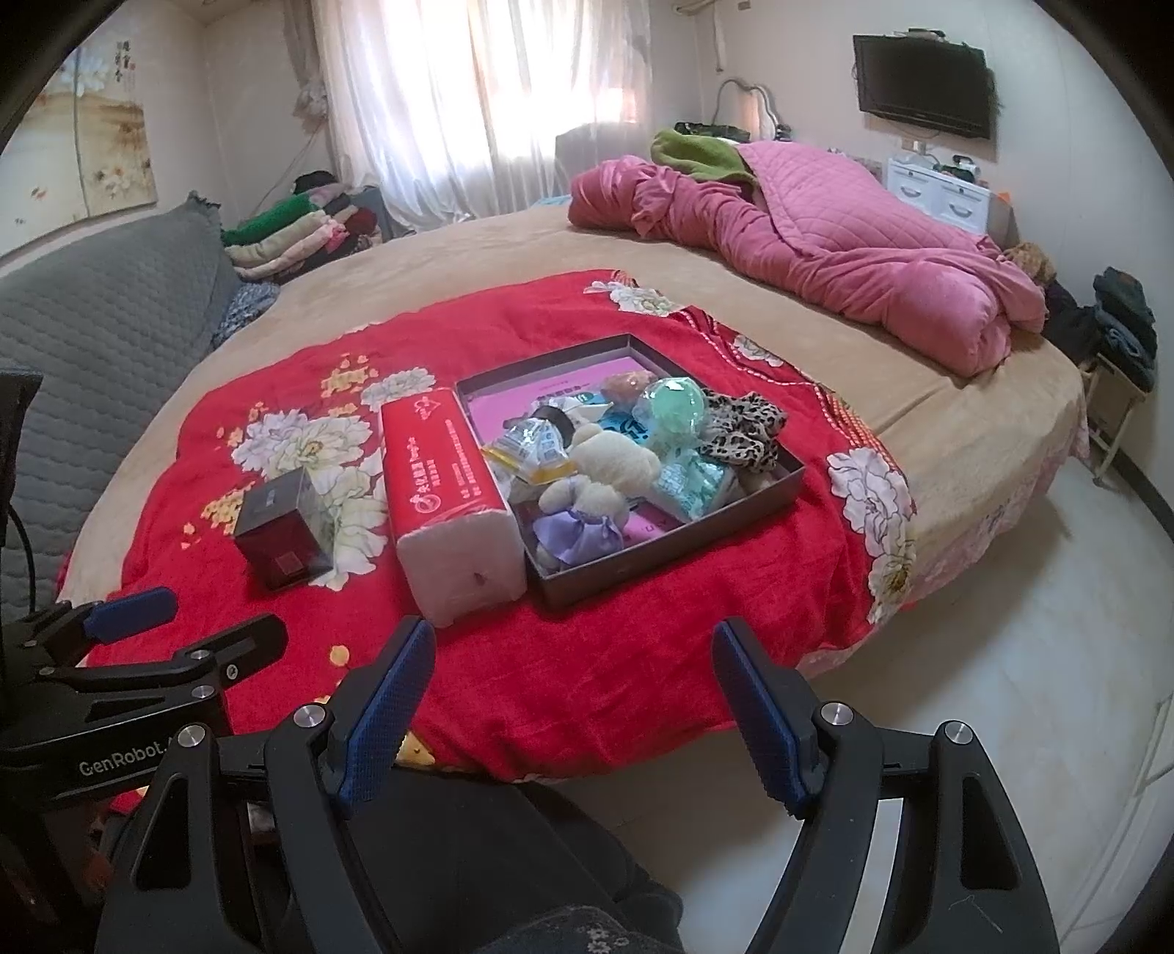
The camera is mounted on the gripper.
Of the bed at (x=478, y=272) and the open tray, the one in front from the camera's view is the open tray.
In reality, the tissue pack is 0.069 m wide.
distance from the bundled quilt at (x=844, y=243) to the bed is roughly 0.791 m
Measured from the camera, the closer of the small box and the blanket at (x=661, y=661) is the blanket.
